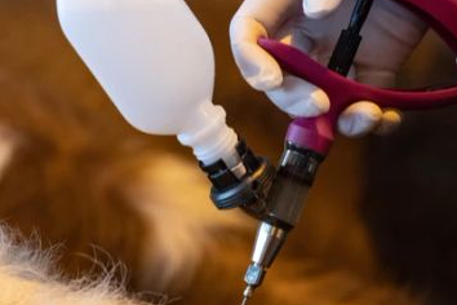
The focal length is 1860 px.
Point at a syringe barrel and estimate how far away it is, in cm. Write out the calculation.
Pixel: (292, 185)
Endpoints: (279, 225), (304, 149)
Apparent span = √((304 - 279)² + (225 - 149)²) = 80 px
Physical span ≈ 3.4 cm
Distance = focal length × physical span / apparent span = 1860 × 3.4 / 80 = 79.0 cm
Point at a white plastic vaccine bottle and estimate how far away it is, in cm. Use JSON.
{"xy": [140, 38], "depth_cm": 77.3}
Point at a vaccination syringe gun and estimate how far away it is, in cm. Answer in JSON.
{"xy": [185, 69], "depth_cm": 77.9}
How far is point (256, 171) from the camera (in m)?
0.800
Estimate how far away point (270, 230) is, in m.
0.803
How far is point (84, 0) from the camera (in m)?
0.773
